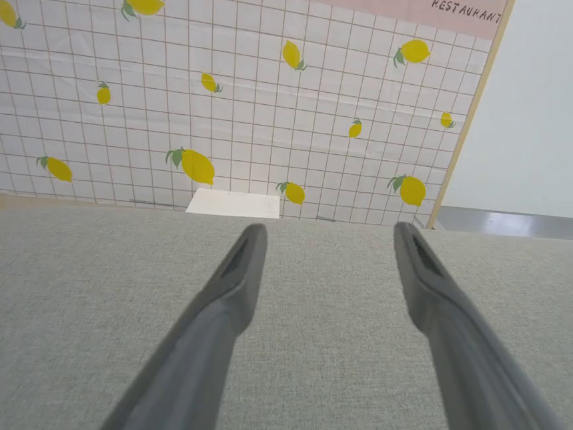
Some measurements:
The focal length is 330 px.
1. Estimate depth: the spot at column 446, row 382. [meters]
About 0.062 meters
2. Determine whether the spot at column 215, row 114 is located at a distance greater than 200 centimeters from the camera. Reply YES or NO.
NO
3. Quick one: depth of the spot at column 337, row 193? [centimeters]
About 90.2 centimeters
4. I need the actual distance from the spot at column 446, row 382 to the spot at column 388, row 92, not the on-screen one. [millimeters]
About 807 millimeters
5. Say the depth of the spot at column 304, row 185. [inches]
About 35.0 inches
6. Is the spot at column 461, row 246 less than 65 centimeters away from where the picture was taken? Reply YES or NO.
YES
